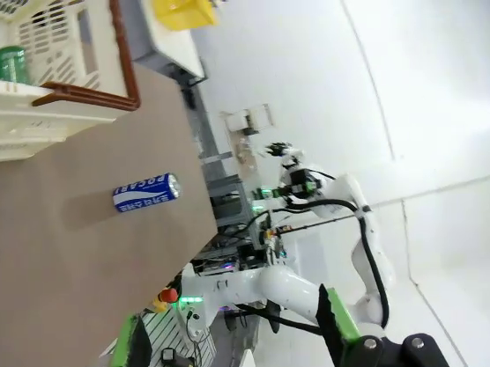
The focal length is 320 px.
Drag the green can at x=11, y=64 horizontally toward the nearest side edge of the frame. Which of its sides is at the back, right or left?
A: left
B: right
B
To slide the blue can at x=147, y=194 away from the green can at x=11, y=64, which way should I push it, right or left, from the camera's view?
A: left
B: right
B
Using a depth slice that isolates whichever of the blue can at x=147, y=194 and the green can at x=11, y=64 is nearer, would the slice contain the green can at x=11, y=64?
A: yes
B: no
A
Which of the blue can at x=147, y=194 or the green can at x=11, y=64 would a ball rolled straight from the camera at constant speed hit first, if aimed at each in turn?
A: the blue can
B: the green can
B
